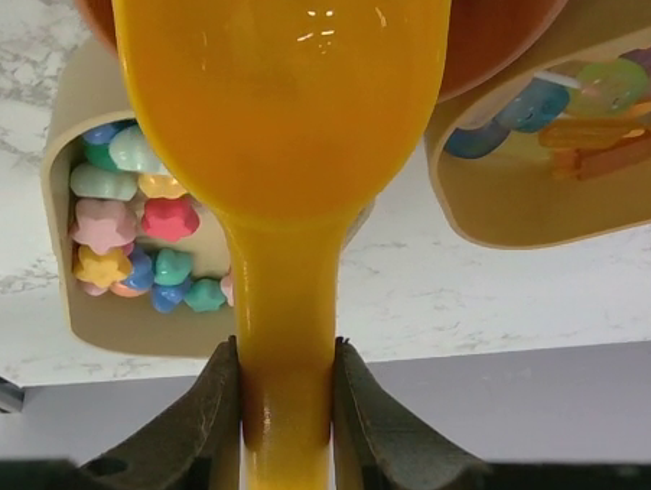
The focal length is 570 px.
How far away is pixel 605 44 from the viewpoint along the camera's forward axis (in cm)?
13.2

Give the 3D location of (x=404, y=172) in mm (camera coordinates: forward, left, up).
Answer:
(244, -33, 30)

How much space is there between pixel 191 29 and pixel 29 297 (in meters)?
0.291

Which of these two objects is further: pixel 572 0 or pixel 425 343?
pixel 425 343

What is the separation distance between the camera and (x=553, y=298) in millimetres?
384

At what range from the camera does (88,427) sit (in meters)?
0.522

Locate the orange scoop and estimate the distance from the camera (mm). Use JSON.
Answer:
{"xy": [286, 71], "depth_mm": 85}

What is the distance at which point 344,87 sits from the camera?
0.087 m

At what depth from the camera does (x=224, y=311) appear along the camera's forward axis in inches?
11.24

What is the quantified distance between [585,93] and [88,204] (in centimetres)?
17.0

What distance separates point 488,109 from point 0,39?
15.2 centimetres

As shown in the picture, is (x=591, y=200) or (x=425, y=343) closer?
(x=591, y=200)

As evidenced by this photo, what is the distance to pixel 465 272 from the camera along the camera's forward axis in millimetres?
337

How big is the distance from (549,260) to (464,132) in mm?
166

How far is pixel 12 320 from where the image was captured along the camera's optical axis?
347 millimetres

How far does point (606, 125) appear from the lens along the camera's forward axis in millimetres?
199

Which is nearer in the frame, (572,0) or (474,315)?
(572,0)

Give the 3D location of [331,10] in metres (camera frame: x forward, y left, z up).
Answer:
(0.083, -0.001, 0.034)
